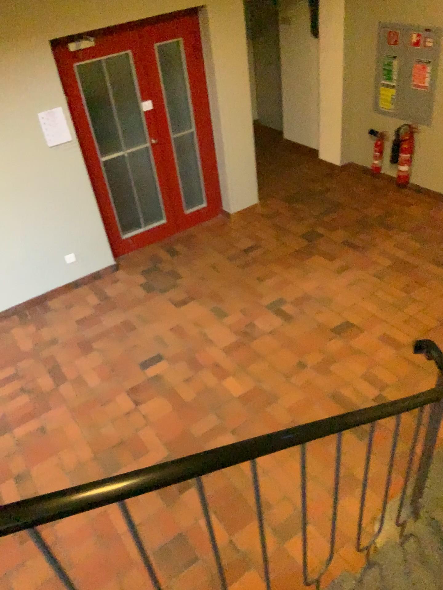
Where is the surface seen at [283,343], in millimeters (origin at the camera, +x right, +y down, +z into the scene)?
(514, 444, 4000)

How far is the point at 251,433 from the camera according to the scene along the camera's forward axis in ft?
11.1

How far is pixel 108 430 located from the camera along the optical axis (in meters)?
3.50

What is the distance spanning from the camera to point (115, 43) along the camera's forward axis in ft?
14.5

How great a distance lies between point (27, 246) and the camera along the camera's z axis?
15.0 feet

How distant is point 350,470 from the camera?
2994 millimetres

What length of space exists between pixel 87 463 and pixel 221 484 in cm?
93

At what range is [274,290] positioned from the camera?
4.59m

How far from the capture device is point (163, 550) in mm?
2758

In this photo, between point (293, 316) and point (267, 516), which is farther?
point (293, 316)

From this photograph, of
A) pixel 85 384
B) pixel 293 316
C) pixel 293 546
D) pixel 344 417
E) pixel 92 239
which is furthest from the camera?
pixel 92 239

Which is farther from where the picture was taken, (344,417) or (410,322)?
(410,322)

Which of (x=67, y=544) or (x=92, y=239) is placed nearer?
(x=67, y=544)

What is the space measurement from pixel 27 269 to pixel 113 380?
60.2 inches

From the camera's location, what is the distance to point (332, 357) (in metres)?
3.81

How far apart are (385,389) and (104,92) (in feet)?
11.8

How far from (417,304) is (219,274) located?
1.86m

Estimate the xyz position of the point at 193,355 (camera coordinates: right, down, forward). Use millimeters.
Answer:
(-218, 542, 4031)

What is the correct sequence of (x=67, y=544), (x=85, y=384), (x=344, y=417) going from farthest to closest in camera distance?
(x=85, y=384)
(x=67, y=544)
(x=344, y=417)

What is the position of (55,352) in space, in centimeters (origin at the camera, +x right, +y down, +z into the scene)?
(-142, 55, 423)

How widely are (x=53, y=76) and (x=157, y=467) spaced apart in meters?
3.84

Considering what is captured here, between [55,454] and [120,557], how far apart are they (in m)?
0.92

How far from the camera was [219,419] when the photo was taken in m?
3.46
